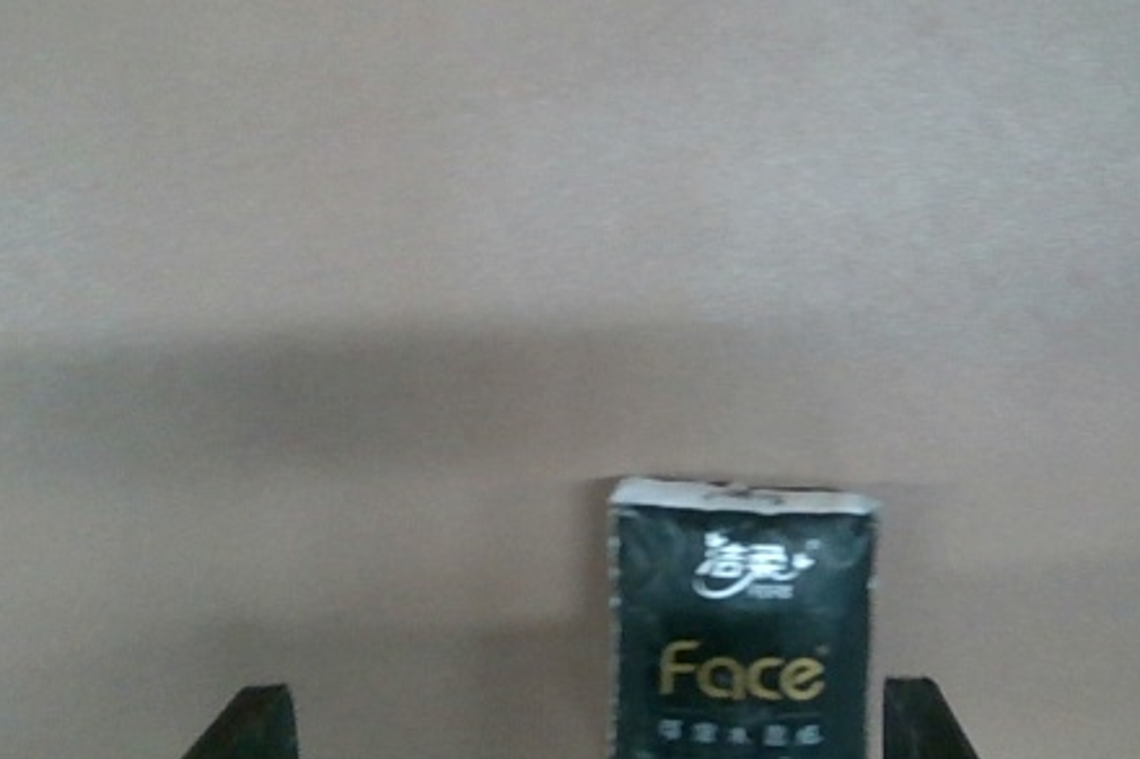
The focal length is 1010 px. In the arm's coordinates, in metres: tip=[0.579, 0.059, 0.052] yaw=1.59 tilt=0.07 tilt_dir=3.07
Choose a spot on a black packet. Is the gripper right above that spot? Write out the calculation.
Black packet: pixel (739, 584)
Going straight down, the gripper lands at: (603, 597)
Gap right in the picture: about 0.028 m
Gap up in the picture: about 0.009 m
Picture right, in the arm's axes = (cos(yaw), sin(yaw)) = (cos(1.59), sin(1.59)) = (-0.019, 1.000)
Picture up, in the arm's axes = (-sin(yaw), cos(yaw)) = (-1.000, -0.019)
Move = gap right * picture right + gap up * picture up = 0.028 * (-0.019, 1.000) + 0.009 * (-1.000, -0.019) = (-0.010, 0.028) m
Goal = tip + move = (0.579, 0.059) + (-0.010, 0.028) = (0.569, 0.087) m
Length of the move = sqrt((-0.010)^2 + 0.028^2) = 0.030 m
Lined up (within 0.02 m)? 0.030 >= 0.02, so no
